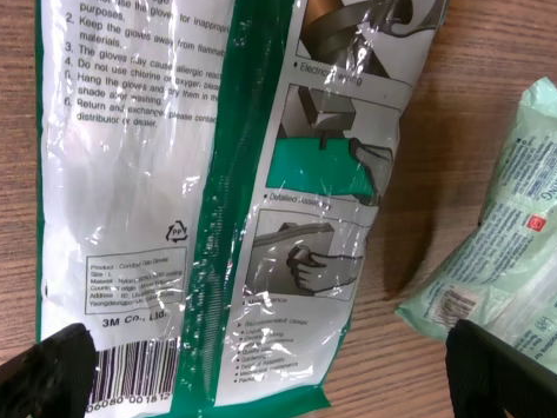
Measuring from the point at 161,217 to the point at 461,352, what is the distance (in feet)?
0.311

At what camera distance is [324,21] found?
0.126 m

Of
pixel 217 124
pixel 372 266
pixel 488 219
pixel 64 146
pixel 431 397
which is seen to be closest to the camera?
pixel 64 146

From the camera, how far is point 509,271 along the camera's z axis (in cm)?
16.0

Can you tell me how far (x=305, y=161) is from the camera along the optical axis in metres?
0.144

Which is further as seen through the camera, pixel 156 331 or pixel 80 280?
pixel 156 331

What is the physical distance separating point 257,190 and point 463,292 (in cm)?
10.4

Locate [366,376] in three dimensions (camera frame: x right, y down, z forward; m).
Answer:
(0.053, 0.100, 0.229)

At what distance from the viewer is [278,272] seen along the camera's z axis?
15.9cm

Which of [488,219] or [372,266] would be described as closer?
[488,219]

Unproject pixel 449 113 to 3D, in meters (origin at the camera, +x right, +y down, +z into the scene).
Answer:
(0.077, -0.043, 0.174)

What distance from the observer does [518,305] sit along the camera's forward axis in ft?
0.535

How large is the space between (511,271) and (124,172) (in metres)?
0.155

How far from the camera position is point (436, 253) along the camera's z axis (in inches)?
8.18

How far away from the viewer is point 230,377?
0.167 m

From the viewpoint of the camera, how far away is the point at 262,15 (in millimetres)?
118

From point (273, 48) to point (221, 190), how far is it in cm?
5.0

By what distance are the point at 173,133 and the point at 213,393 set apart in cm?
11.5

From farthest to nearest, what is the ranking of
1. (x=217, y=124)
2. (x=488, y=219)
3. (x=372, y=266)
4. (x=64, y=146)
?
(x=372, y=266), (x=488, y=219), (x=217, y=124), (x=64, y=146)

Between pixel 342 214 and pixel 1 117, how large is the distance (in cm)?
12.0

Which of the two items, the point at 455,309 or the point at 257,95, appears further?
the point at 455,309

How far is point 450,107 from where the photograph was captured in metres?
0.173

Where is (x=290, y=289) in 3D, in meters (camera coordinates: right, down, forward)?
(0.005, 0.034, 0.164)
